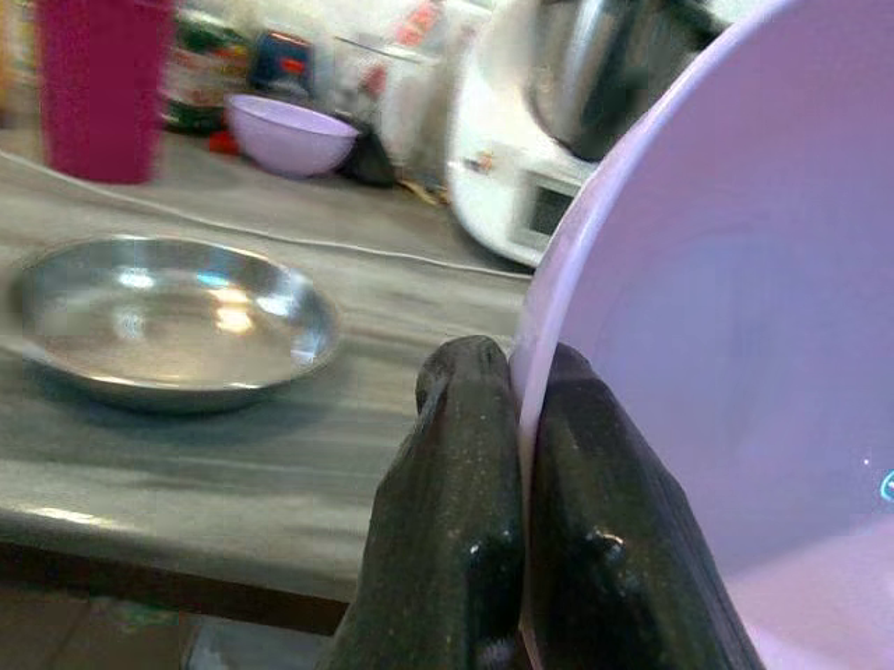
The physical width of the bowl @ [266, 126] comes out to 5.2 in.
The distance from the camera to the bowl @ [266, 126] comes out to 23.9 in.
